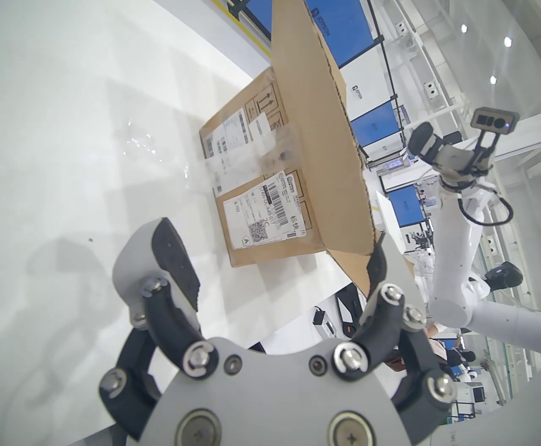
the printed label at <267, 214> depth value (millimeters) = 264
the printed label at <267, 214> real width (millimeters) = 77
